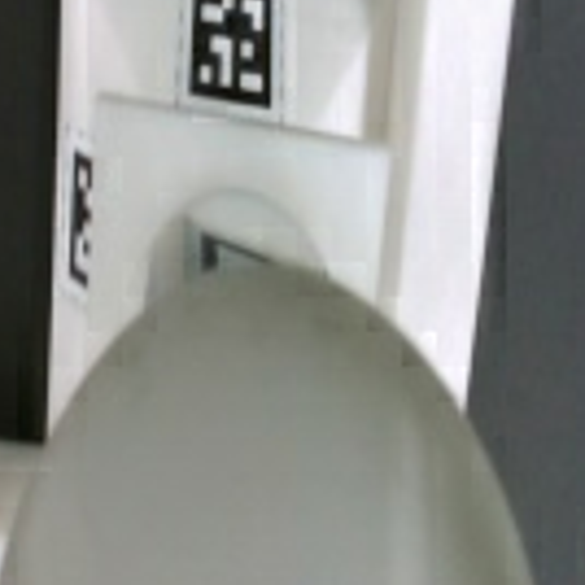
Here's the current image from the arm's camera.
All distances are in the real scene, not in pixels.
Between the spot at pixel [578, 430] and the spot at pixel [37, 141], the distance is 168 millimeters.
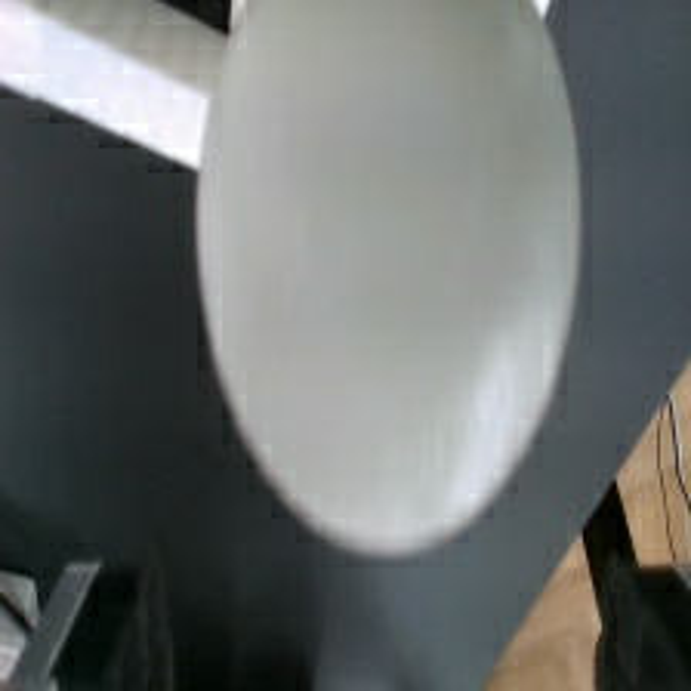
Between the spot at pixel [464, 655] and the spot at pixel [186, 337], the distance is 289 millimeters.
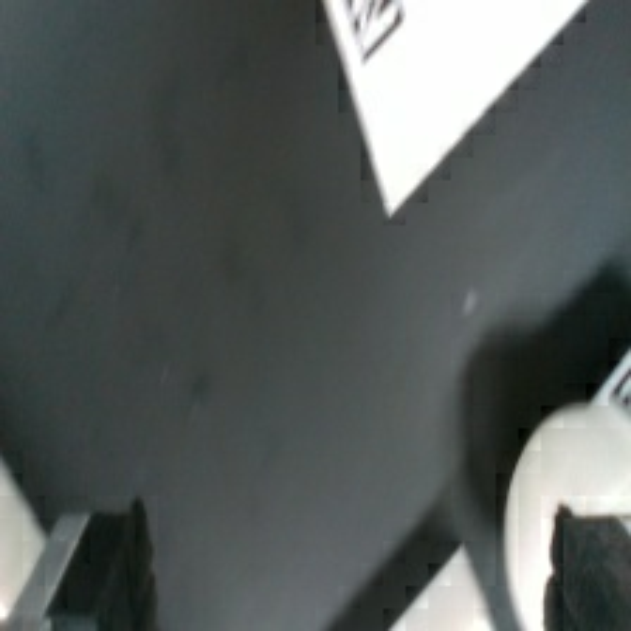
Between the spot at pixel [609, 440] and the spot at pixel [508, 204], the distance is 70 millimeters.
